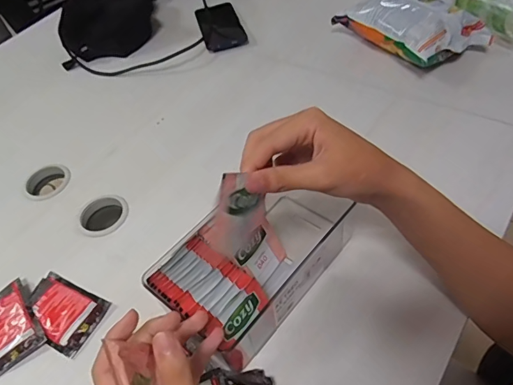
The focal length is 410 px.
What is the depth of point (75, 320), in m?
0.46
